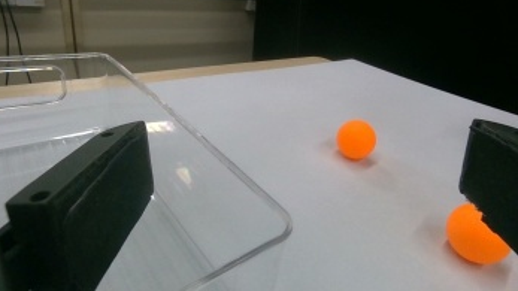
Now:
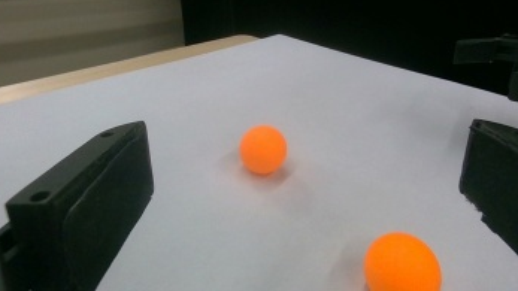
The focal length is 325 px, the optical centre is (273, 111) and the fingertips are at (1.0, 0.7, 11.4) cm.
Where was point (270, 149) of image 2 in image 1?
[363, 140]
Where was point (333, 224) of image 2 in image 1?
[414, 201]
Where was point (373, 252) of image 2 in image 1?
[453, 218]
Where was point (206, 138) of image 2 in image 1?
[303, 128]
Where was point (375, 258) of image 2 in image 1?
[454, 222]
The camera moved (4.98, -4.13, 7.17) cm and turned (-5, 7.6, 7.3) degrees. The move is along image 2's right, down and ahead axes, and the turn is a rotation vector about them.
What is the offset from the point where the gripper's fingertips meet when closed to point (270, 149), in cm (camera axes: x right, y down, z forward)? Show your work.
Same point in image 1: (363, 140)
Lens distortion: small
With the camera's turn undone = (363, 140) rotated by (5, -7.6, -7.3) degrees = (319, 103)
Shift in x = 319 - 270 = 49 px
Pixels from centre = 319 - 273 = 46 px
Depth = (focal length · move right - pixels from centre · move ahead) / shift = (325 · 4.98 - 46 · 7.17) / 49 = (1618.5 - 329.82) / 49 = 1288.68 / 49 = 26.3 cm
Right of the camera = (x - centre x) · depth / focal length = (270 - 273) · 26.3 / 325 = -0.2 cm
Down from the camera = (y - centre y) · depth / focal length = (149 - 111) · 26.3 / 325 = 3.1 cm
Offset = (right, down, depth) - fingertips = (-0.2, 3.1, 26.3) - (1.0, 0.7, 11.4) = (-1.2, 2.4, 14.9) cm
Between the fingers? no
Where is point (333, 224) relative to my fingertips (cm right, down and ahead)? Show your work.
Same point in image 1: (414, 201)
Lens distortion: small
With the camera's turn undone = (414, 201) rotated by (5, -7.6, -7.3) degrees = (371, 153)
Shift in y = 153 - 224 = -71 px
Pixels from centre = 153 - 111 = 42 px
Depth = (focal length · move down - pixels from centre · move ahead) / shift = (325 · (-4.13) - 42 · 7.17) / (-71) = (-1342.25 - 301.14) / (-71) = -1643.39 / (-71) = 23.1 cm
Right of the camera = (x - centre x) · depth / focal length = (333 - 273) · 23.1 / 325 = 4.3 cm
Down from the camera = (y - centre y) · depth / focal length = (224 - 111) · 23.1 / 325 = 8.0 cm
Offset = (right, down, depth) - fingertips = (4.3, 8.0, 23.1) - (1.0, 0.7, 11.4) = (3.3, 7.3, 11.7) cm
Between the fingers? no
